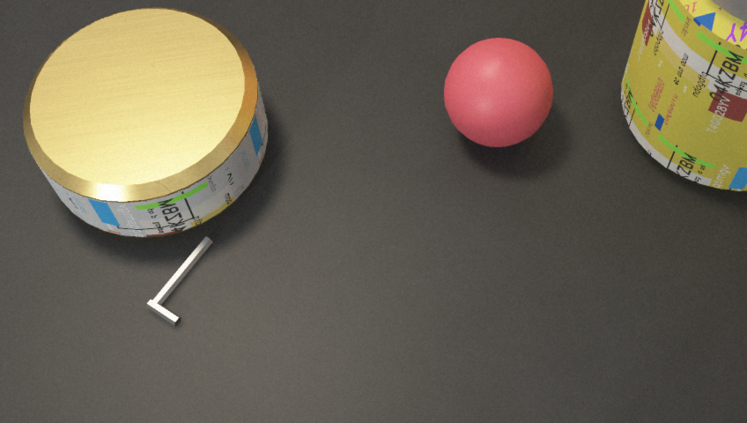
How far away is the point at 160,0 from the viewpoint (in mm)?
412

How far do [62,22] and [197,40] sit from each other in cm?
8.7

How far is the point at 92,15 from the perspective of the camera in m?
0.410

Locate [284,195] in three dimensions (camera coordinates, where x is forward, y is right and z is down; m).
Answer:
(0.363, -0.033, -0.006)

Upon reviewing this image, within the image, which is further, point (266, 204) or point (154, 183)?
point (266, 204)

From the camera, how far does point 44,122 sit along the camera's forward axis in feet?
1.119

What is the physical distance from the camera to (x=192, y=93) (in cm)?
34.4

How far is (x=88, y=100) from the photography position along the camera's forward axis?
1.132 ft

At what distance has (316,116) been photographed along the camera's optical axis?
379mm

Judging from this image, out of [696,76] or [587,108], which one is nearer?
[696,76]

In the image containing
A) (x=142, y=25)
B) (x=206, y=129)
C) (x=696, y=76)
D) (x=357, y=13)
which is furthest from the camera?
(x=357, y=13)

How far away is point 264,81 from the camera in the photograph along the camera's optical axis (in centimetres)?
38.9

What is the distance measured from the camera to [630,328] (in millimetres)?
331

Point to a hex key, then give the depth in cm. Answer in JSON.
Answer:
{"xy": [173, 283], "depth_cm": 34.4}

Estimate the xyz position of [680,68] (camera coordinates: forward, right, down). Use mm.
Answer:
(312, 99, -46)

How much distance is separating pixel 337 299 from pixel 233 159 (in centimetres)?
6.1

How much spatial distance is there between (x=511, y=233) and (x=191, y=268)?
11.6 centimetres

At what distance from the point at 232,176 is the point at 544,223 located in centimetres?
11.4
